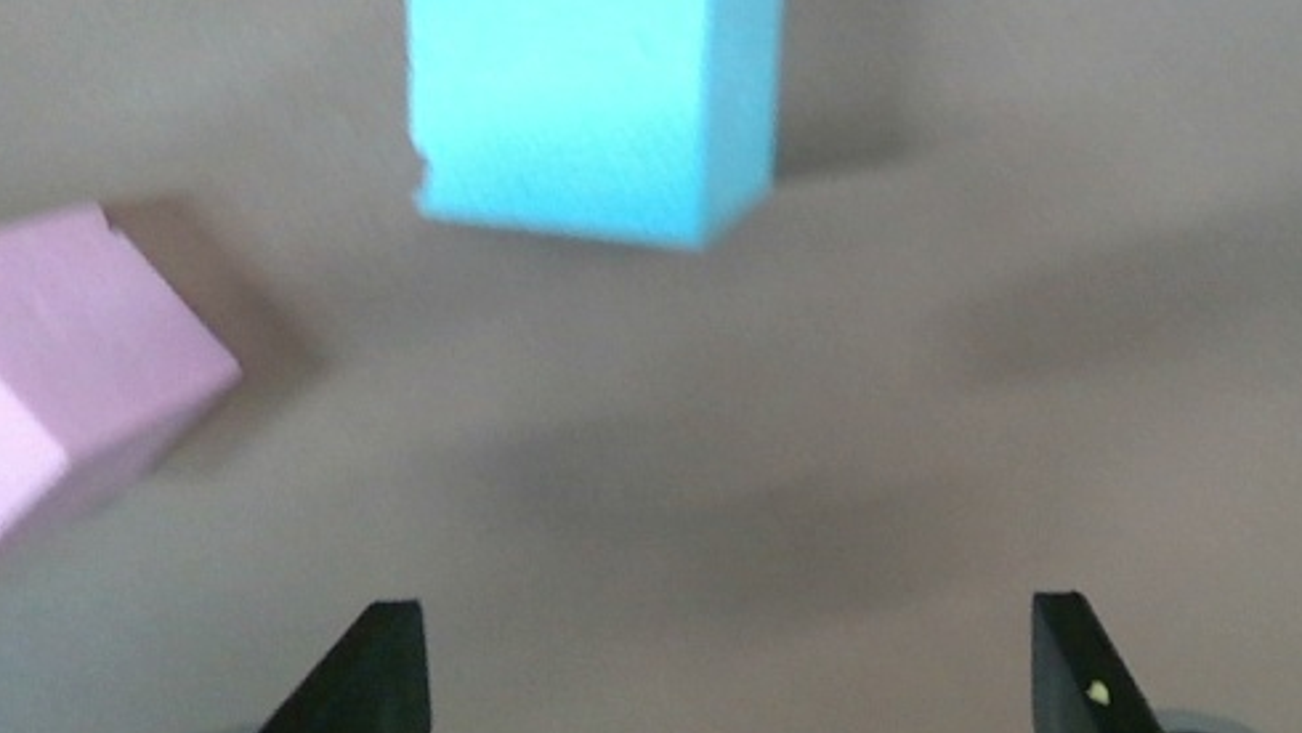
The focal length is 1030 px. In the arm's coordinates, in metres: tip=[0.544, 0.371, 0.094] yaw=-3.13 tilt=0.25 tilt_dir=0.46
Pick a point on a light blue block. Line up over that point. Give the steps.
Light blue block: pixel (596, 46)
Spot straight below the gripper: (839, 391)
Offset right in the picture ≈ -0.028 m
Offset up in the picture ≈ 0.087 m
Picture right, in the arm's axes = (cos(yaw), sin(yaw)) = (cos(-3.13), sin(-3.13)) = (-1.000, -0.012)
Picture up, in the arm's axes = (-sin(yaw), cos(yaw)) = (0.012, -1.000)
Move = offset right × picture right + offset up × picture up = -0.028 × (-1.000, -0.012) + 0.087 × (0.012, -1.000) = (0.029, -0.087) m
New position = tip + move = (0.544, 0.371) + (0.029, -0.087) = (0.573, 0.284) m
Distance to move = √(0.029² + (-0.087)²) = 0.092 m
Lined up before the move (within 0.02 m)? 0.092 ≥ 0.02, so no
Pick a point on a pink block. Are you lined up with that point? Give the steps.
Pink block: pixel (78, 362)
Spot straight below the gripper: (839, 391)
Offset right in the picture ≈ -0.182 m
Offset up in the picture ≈ 0.010 m
Picture right, in the arm's axes = (cos(yaw), sin(yaw)) = (cos(-3.13), sin(-3.13)) = (-1.000, -0.012)
Picture up, in the arm's axes = (-sin(yaw), cos(yaw)) = (0.012, -1.000)
Move = offset right × picture right + offset up × picture up = -0.182 × (-1.000, -0.012) + 0.010 × (0.012, -1.000) = (0.182, -0.008) m
New position = tip + move = (0.544, 0.371) + (0.182, -0.008) = (0.726, 0.363) m
Distance to move = √(0.182² + (-0.008)²) = 0.182 m
Lined up (within 0.02 m)? 0.182 ≥ 0.02, so no
